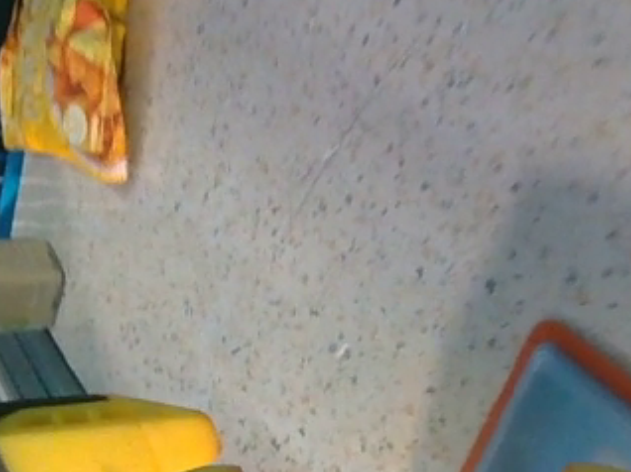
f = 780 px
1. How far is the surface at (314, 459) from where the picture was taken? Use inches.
11.0 inches
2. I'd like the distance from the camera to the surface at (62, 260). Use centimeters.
47.1 centimeters
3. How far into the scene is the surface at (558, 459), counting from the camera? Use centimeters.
18.5 centimeters
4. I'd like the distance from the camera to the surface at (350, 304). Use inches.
10.4 inches
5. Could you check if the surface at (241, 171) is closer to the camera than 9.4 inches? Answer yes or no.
no
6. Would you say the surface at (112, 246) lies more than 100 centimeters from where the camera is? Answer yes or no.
no
